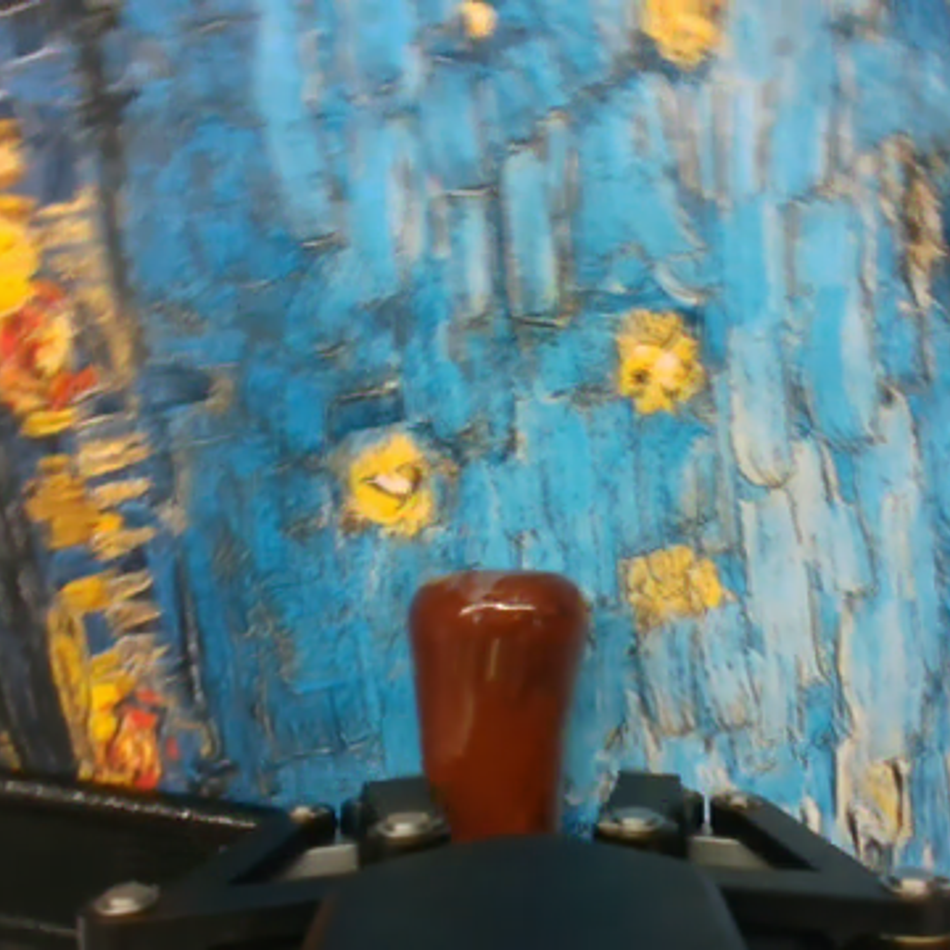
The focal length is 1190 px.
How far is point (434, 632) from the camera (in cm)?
22.5
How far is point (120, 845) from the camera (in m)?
0.29
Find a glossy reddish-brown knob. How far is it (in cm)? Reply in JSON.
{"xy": [497, 624], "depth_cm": 22.0}
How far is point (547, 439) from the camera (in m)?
0.29
